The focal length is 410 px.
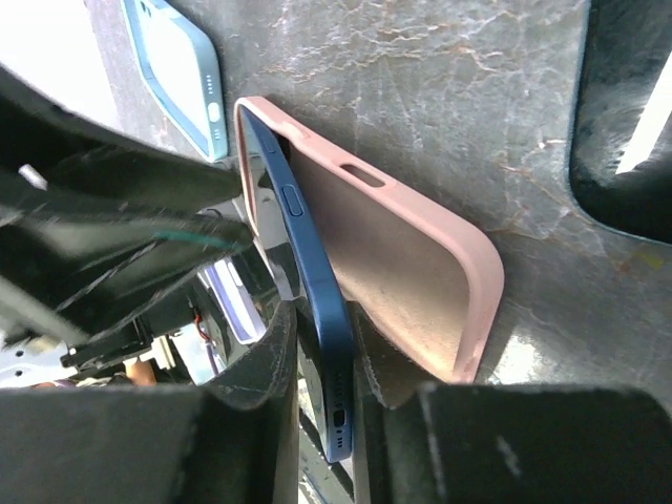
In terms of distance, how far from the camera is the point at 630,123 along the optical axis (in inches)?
2.75

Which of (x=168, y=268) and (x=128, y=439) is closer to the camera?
(x=128, y=439)

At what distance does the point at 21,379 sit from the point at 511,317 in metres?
0.455

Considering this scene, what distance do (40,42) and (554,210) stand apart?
689 millimetres

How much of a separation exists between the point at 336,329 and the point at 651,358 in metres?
0.069

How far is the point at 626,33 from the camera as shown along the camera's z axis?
0.218 feet

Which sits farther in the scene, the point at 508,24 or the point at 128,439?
the point at 508,24

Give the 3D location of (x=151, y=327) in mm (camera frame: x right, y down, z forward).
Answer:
(-209, 85, 470)

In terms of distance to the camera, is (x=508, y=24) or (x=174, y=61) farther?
(x=174, y=61)

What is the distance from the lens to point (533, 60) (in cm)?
8.6

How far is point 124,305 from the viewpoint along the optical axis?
17.8 cm

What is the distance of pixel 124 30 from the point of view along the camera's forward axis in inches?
14.81

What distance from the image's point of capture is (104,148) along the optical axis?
17.6cm

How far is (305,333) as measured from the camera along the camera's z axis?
12.0 centimetres

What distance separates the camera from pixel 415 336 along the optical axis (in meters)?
0.151

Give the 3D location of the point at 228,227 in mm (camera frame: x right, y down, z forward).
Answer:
(-45, -11, 175)

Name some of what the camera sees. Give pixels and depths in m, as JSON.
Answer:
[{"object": "dark blue phone", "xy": [316, 295], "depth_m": 0.105}, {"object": "pink case", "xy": [420, 253], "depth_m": 0.127}]
